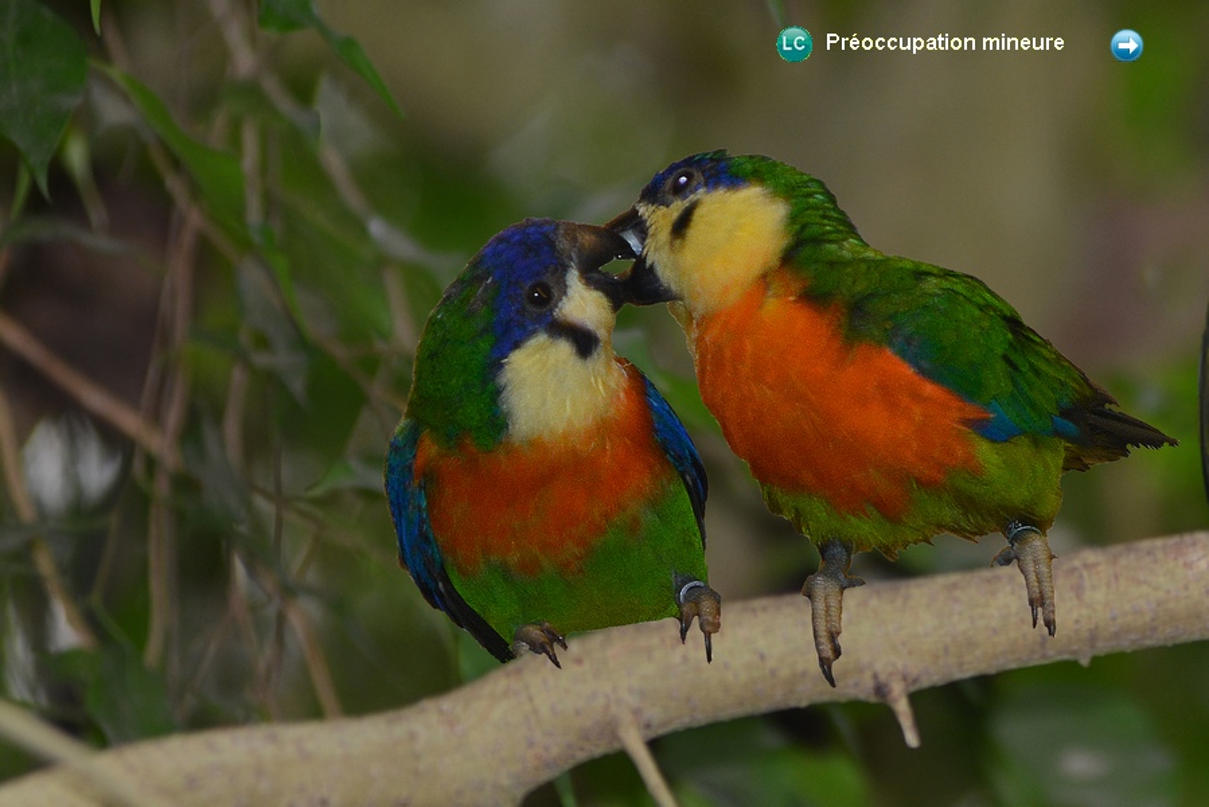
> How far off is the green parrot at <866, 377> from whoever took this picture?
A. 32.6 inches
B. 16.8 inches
B
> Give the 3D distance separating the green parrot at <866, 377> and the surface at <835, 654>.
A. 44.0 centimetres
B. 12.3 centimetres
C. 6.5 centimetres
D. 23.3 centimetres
C
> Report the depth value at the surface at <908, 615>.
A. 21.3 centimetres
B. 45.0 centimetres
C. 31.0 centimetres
B
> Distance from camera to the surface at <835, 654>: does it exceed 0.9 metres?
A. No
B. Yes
A
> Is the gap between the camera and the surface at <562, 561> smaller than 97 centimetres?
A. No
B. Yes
B
